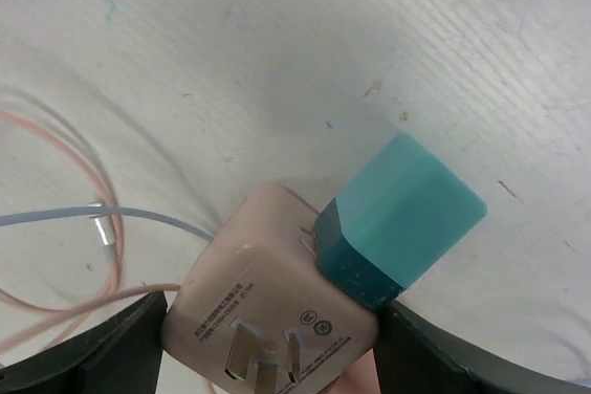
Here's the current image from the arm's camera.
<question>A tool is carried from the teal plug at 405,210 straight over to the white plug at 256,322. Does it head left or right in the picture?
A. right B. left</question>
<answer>B</answer>
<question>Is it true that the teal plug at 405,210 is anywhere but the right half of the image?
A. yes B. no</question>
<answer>B</answer>
